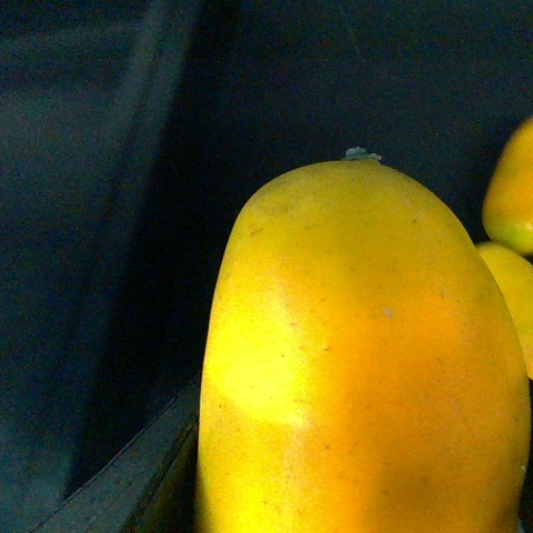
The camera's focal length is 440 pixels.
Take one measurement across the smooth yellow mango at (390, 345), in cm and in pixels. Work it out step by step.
Actual span ≈ 5.4 cm
Endpoints: (207, 345), (520, 345)
Apparent span = 520 - 207 = 313 px
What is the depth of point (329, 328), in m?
0.065
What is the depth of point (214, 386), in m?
0.072
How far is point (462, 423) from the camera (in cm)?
6.5
